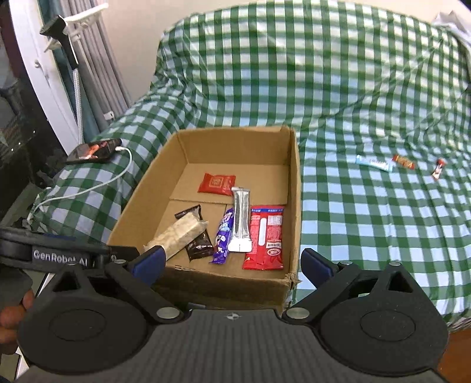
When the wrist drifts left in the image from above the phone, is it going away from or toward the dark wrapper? Away from
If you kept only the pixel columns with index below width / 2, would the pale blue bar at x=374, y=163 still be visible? No
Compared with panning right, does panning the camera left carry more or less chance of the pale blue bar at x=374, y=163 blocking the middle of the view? Less
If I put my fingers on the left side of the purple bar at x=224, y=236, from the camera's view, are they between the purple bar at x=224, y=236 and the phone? Yes
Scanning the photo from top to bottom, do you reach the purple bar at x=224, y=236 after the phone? Yes
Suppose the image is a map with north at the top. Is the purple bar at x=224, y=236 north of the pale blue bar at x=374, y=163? No
